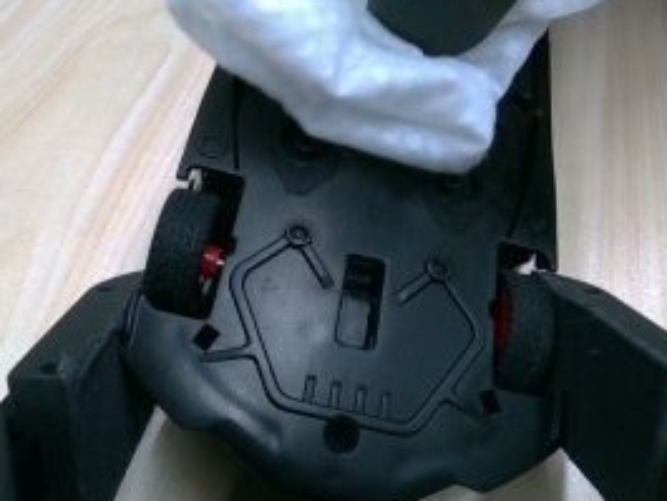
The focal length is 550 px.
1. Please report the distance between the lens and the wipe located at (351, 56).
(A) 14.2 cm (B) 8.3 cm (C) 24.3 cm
(B)
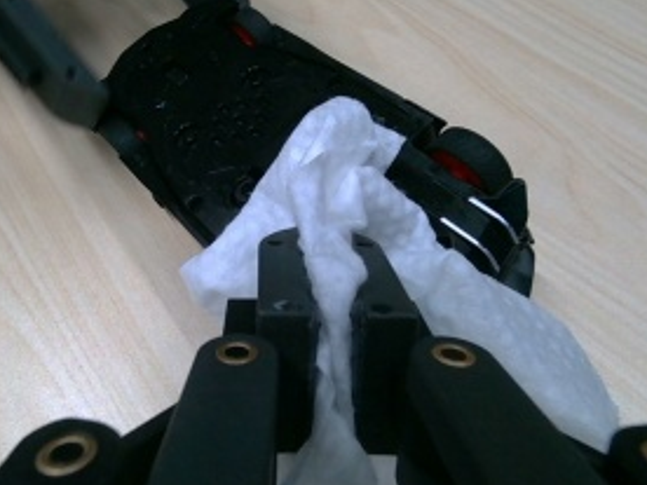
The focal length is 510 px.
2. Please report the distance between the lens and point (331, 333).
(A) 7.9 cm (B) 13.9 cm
(A)
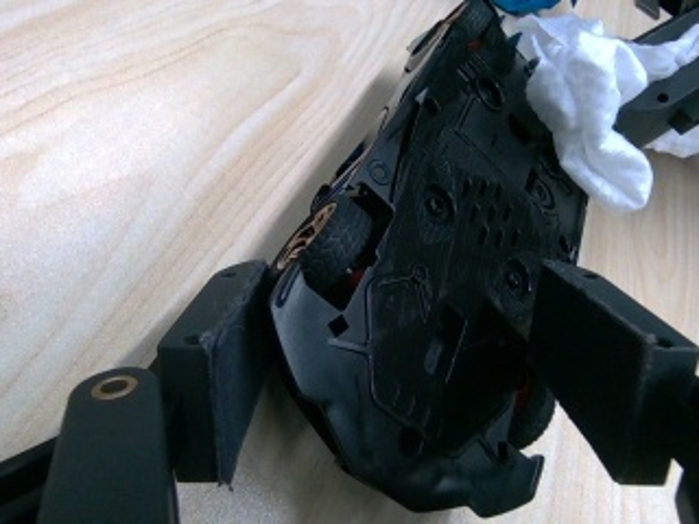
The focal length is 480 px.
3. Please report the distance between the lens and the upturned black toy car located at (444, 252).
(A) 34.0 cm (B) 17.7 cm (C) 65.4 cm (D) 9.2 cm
(D)
